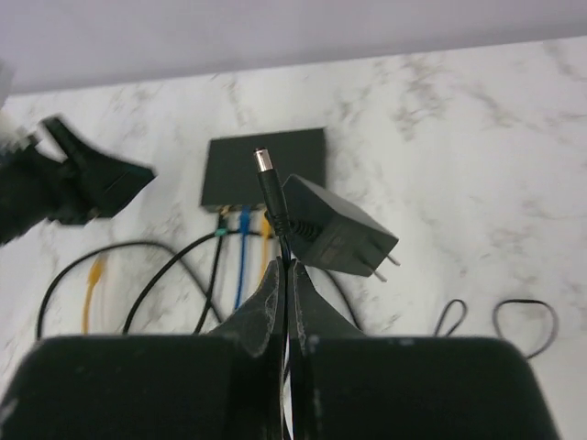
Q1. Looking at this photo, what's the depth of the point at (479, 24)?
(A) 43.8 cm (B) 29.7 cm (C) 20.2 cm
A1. A

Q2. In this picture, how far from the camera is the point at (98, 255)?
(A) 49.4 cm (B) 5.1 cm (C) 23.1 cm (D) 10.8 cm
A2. A

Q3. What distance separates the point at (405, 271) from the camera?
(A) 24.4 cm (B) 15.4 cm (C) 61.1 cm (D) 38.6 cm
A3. D

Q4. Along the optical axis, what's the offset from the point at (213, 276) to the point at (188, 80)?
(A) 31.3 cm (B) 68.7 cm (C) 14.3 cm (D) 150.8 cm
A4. C

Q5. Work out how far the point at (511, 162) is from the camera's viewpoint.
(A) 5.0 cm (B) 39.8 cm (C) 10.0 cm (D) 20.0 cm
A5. B

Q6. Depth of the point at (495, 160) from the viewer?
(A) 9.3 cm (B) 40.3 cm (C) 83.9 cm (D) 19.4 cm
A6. B

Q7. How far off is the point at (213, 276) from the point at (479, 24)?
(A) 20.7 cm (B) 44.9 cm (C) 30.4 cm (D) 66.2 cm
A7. B

